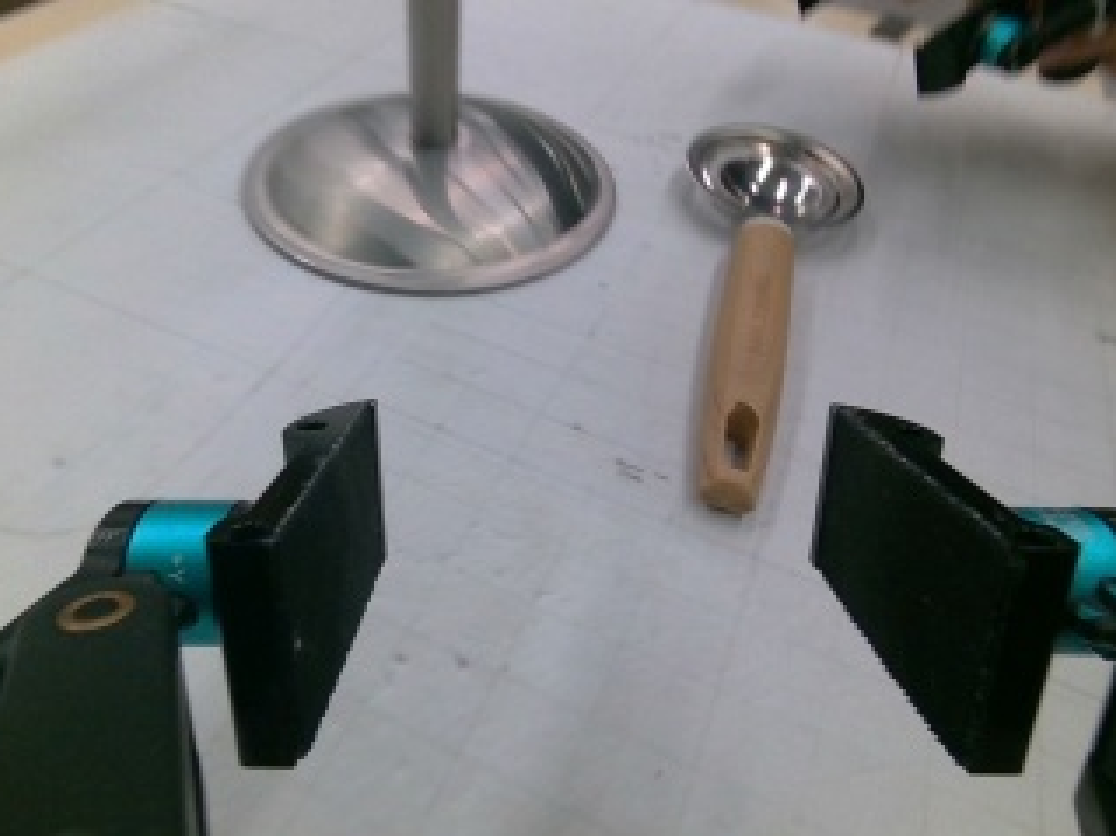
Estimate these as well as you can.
The span of the wooden handle from edge to edge is 2.1 cm.
